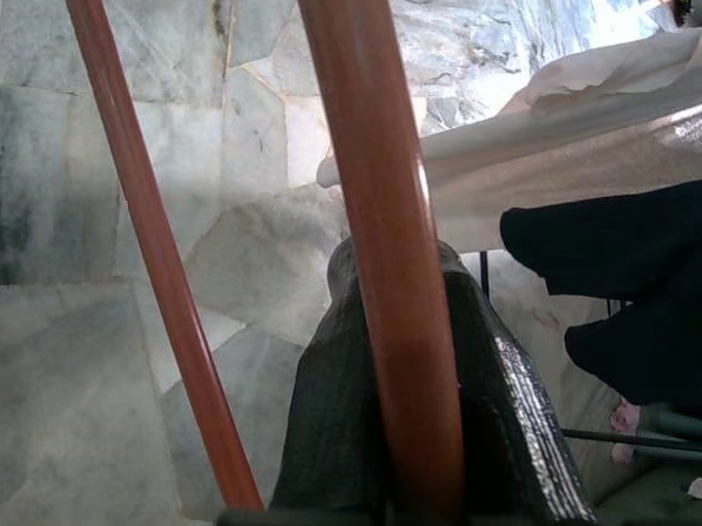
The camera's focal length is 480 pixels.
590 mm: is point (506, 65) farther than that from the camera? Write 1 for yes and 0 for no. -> 1
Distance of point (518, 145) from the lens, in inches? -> 20.9 in
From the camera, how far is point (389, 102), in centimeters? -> 6.1 cm
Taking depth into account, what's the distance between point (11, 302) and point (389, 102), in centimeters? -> 72.2 cm
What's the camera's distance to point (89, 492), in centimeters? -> 66.7 cm
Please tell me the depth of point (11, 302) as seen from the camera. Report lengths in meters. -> 0.620 m
